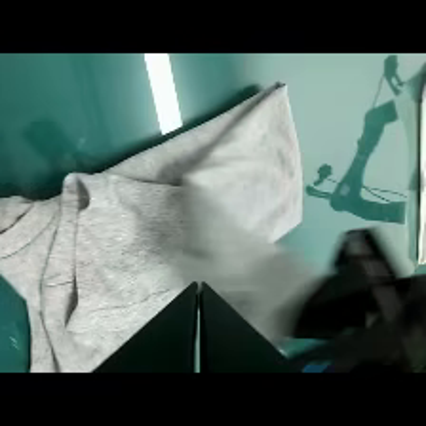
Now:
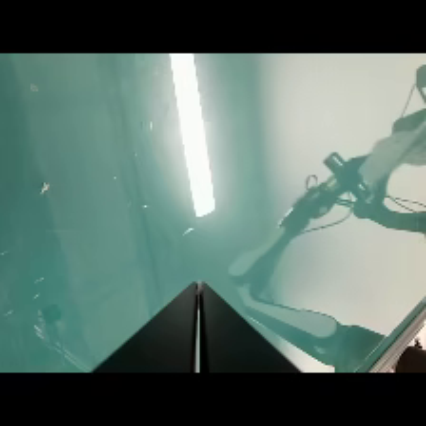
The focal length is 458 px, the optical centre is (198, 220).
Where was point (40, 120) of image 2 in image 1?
out of view
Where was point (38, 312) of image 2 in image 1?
out of view
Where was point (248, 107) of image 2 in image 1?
[191, 115]
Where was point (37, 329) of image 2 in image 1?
out of view
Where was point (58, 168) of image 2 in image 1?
out of view
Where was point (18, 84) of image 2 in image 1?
out of view
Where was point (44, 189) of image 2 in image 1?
out of view
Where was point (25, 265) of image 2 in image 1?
out of view
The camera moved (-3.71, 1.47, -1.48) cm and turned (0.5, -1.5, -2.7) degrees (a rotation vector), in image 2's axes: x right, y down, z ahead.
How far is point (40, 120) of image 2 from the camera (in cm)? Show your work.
Same point in image 1: out of view, so can't triangulate
Depth by eye ≈ 29.8 cm
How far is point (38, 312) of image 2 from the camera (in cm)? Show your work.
Same point in image 1: out of view, so can't triangulate
Depth by eye ≈ 32.2 cm
